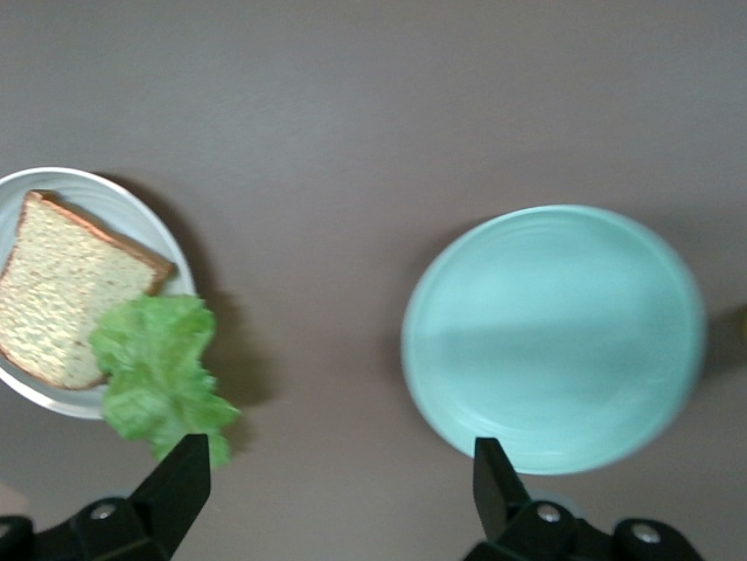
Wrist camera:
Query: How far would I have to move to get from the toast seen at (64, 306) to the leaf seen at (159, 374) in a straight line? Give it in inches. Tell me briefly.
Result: I'd say 4 inches.
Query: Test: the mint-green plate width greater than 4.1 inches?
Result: yes
